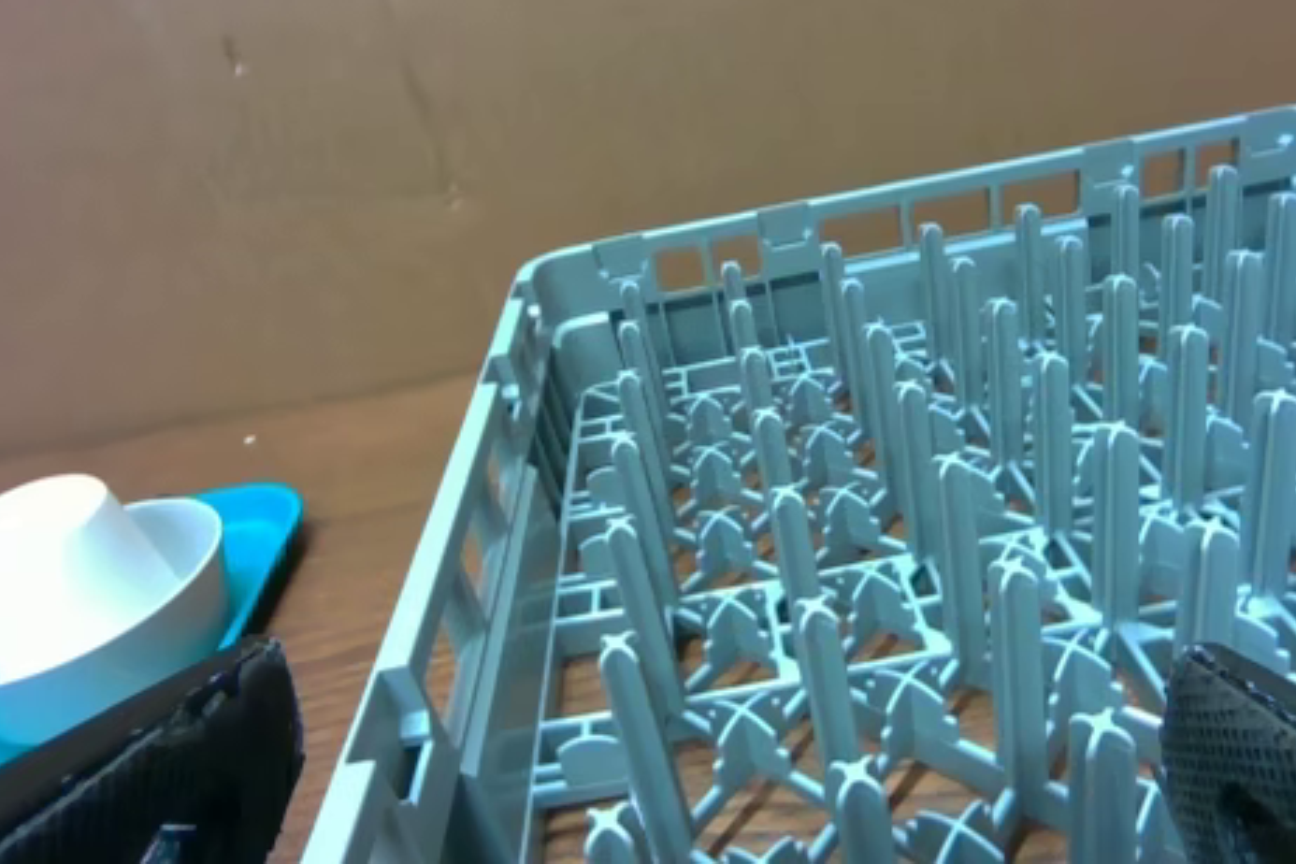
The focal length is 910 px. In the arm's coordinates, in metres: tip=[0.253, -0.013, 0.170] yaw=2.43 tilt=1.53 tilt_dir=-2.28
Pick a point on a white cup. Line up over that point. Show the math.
White cup: pixel (57, 570)
Spot straight below the gripper: below the image
Error right in the image ~ -0.289 m
Error up in the image ~ 0.209 m
Image right, in the arm's axes = (cos(yaw), sin(yaw)) = (cos(2.43), sin(2.43)) = (-0.757, 0.653)
Image up, in the arm's axes = (-sin(yaw), cos(yaw)) = (-0.653, -0.757)
Move = error right * image right + error up * image up = -0.289 * (-0.757, 0.653) + 0.209 * (-0.653, -0.757) = (0.082, -0.347) m
Goal = tip + move = (0.253, -0.013) + (0.082, -0.347) = (0.335, -0.360) m
Length of the move = sqrt(0.082**2 + (-0.347)**2) = 0.357 m
Lined up already (within 0.02 m)? 0.357 >= 0.02, so no
